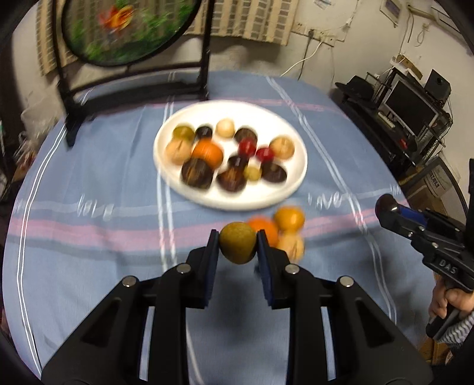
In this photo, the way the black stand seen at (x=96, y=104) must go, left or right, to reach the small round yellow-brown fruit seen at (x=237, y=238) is right.
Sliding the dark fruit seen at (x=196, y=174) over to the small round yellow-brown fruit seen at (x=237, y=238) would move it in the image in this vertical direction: down.
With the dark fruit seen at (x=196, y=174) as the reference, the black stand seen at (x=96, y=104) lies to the left in the picture.
